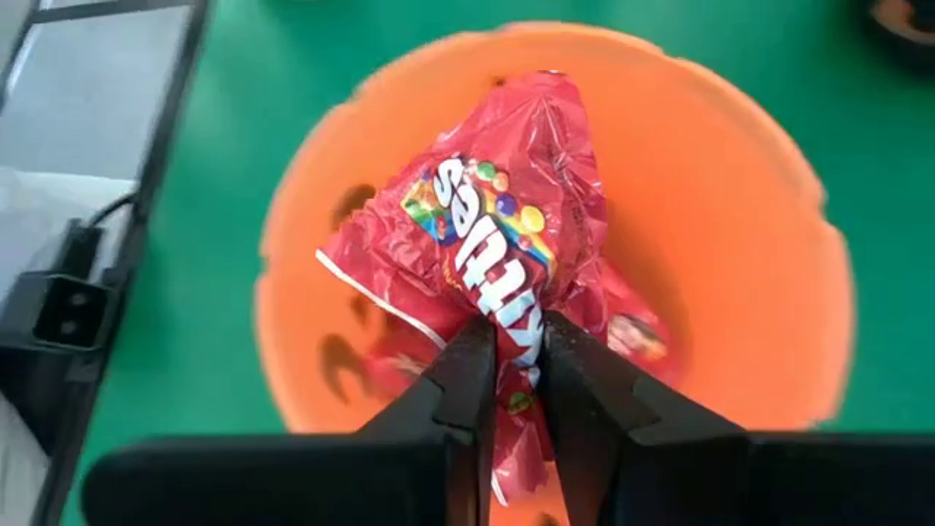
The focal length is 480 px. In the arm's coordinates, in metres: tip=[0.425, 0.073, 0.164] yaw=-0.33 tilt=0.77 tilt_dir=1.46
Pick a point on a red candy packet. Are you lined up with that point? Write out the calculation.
Red candy packet: pixel (503, 219)
Where the gripper would land if it went straight down: (512, 343)
Offset right in the image ≈ 0.001 m
Offset up in the image ≈ 0.024 m
Image right, in the arm's axes = (cos(yaw), sin(yaw)) = (cos(-0.33), sin(-0.33)) = (0.946, -0.324)
Image up, in the arm's axes = (-sin(yaw), cos(yaw)) = (0.324, 0.946)
Move = offset right × image right + offset up × image up = 0.001 × (0.946, -0.324) + 0.024 × (0.324, 0.946) = (0.009, 0.022) m
Target = tip + move = (0.425, 0.073) + (0.009, 0.022) = (0.434, 0.095) m
Distance to move = √(0.009² + 0.022²) = 0.024 m
Lined up (within 0.02 m)? 0.024 ≥ 0.02, so no
